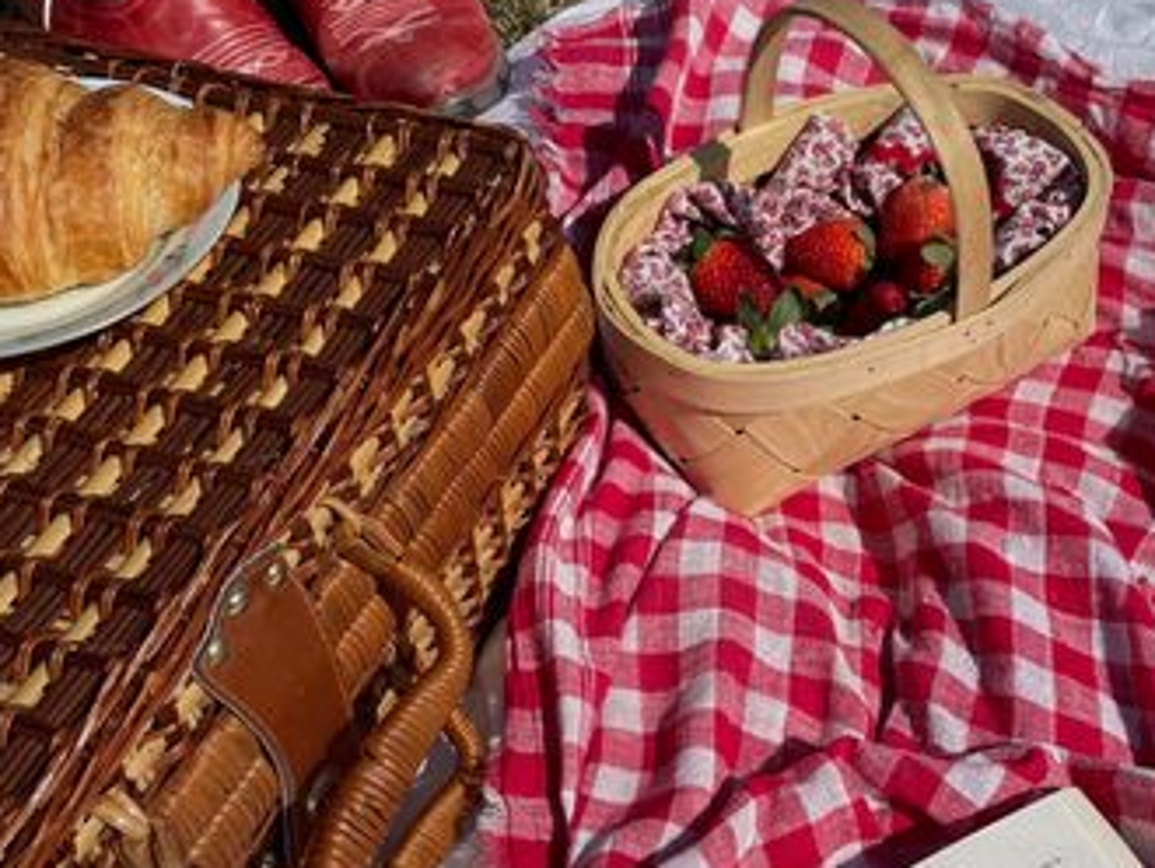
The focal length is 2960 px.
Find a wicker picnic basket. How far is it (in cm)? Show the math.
Location: (880, 369)
Edge pixels: (663, 446), (1062, 110)
Size in the image = sqrt((1062 - 663)^2 + (446 - 110)^2) = 522 px
Actual size ≈ 18.5 cm
Depth = focal length * actual size / size in the image = 2960 * 18.5 / 522 = 104.9 cm
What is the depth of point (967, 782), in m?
1.002
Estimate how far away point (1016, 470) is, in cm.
108.7
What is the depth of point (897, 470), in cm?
110.2
